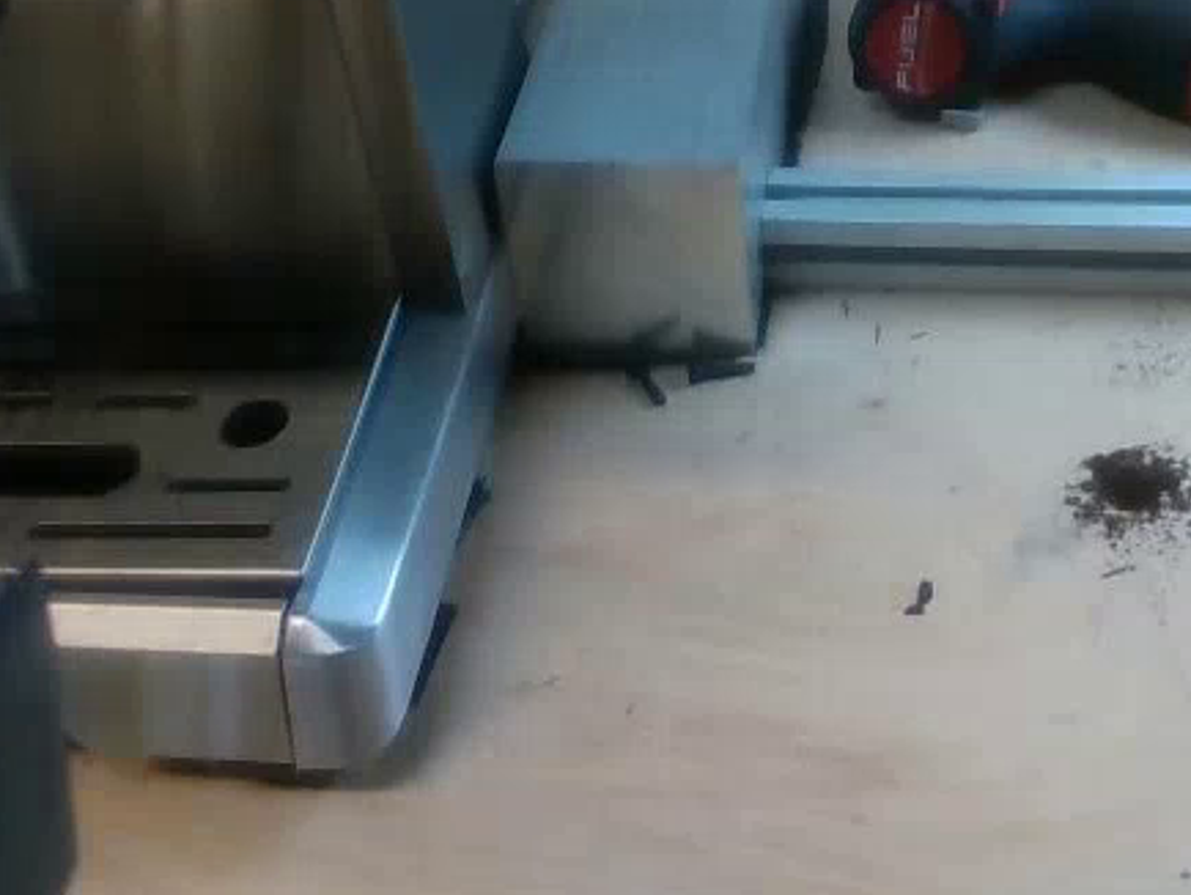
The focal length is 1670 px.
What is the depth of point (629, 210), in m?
0.533
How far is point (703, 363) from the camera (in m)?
0.567
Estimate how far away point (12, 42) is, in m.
0.473
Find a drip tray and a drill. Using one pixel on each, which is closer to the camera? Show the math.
Drip tray: at (28, 473), depth: about 46.9 cm
Drill: at (1101, 34), depth: about 64.5 cm
Depths: 46.9 < 64.5
Answer: drip tray
